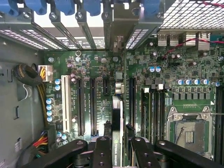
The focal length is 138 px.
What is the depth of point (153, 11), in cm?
9.9
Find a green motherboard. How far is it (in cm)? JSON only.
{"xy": [175, 63], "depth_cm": 20.9}
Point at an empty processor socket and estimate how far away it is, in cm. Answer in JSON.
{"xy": [189, 131], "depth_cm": 22.4}
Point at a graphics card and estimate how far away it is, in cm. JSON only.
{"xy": [117, 129], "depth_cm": 14.0}
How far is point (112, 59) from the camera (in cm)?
21.7
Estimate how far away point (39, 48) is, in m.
0.195
